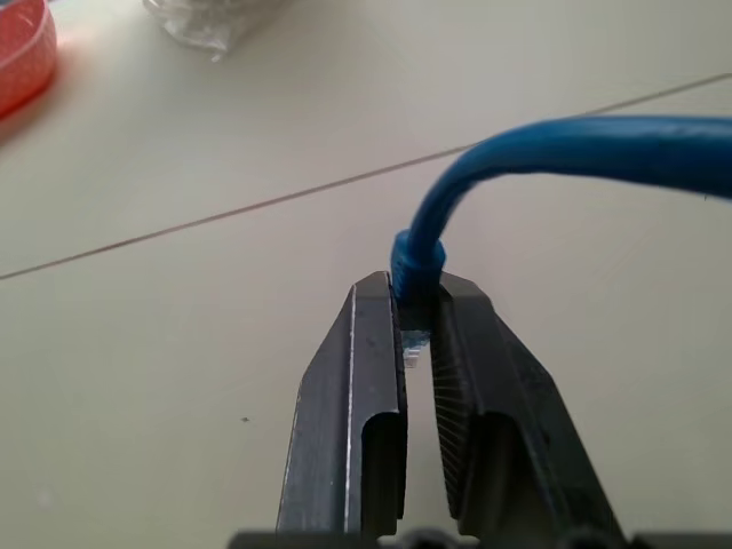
Operator: For point (261, 200) and point (387, 283), which is farther from the camera?
Robot: Point (261, 200) is more distant.
Operator: Measured from the camera, is point (374, 181) farther than point (207, 66)? Return a boolean.
Robot: False
Operator: What's the distance from my viewpoint to point (386, 351) in centimeters?
Robot: Close to 6.8 centimeters.
Operator: I'd like to know how much farther point (340, 184) is than point (307, 412) from where the camera is. Answer in centimeters.
Robot: It's 12.9 centimeters farther away.
Operator: Work out how far point (386, 351) is from point (307, 412). Answer in centimeters.
Robot: About 1.4 centimeters, straight-line.
